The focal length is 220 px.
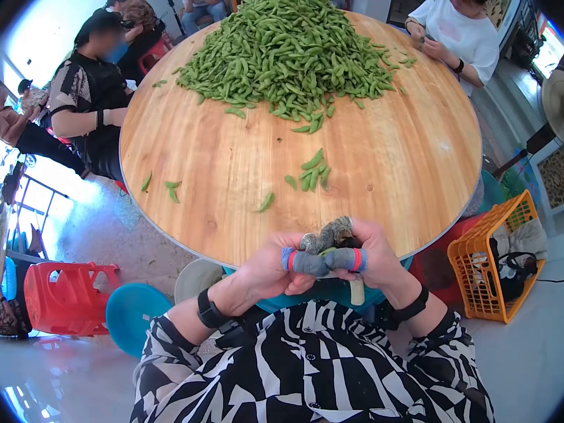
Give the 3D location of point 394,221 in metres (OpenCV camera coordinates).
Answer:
(0.206, 0.016, 0.357)

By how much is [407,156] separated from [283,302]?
0.386 m

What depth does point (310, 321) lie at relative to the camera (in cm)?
31.3

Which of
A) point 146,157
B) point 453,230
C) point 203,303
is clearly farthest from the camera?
point 453,230

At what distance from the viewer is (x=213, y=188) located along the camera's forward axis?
15.77 inches

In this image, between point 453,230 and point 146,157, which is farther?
point 453,230

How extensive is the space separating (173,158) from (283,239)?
1.068ft

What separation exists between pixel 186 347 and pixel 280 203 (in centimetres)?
29.1

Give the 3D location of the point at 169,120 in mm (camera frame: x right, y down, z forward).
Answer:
(-290, -238, 471)

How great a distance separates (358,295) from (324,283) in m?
0.078

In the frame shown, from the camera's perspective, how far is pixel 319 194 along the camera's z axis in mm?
384

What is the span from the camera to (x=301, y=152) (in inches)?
16.15

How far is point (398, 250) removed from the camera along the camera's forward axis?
1.127ft

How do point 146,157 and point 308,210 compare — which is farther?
point 146,157

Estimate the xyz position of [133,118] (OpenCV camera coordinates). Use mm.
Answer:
(-448, -289, 499)

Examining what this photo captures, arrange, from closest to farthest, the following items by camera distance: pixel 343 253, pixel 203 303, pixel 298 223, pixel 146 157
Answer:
pixel 343 253 → pixel 203 303 → pixel 298 223 → pixel 146 157

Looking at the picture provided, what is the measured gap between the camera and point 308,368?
193 millimetres

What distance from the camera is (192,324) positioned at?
0.257 m

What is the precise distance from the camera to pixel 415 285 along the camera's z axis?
0.250m

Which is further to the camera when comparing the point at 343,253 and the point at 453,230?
the point at 453,230

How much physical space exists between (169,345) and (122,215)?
53.54 inches

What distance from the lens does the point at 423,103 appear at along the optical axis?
437mm

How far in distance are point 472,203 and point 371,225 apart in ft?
2.618
